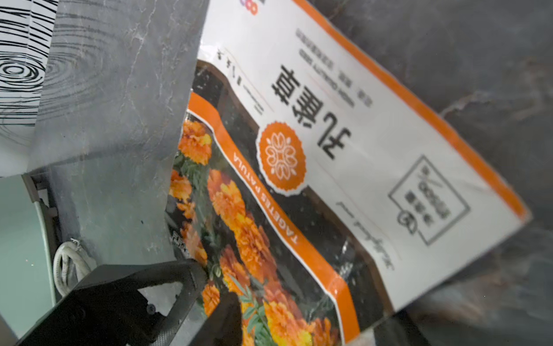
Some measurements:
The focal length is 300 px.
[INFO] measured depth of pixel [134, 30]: 18.2 cm
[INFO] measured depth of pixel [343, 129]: 8.3 cm
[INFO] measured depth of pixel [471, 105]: 6.4 cm
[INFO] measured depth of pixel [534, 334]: 6.8 cm
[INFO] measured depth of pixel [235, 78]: 11.2 cm
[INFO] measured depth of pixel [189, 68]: 14.9 cm
